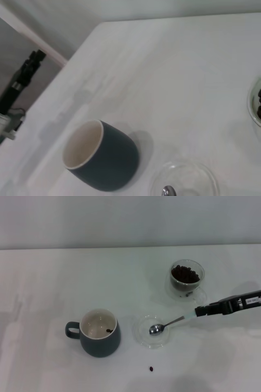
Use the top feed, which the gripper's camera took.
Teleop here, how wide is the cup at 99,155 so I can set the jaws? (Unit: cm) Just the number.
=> 10.8
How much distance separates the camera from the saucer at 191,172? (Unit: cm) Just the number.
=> 30.6
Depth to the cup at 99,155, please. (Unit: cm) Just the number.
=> 31.5
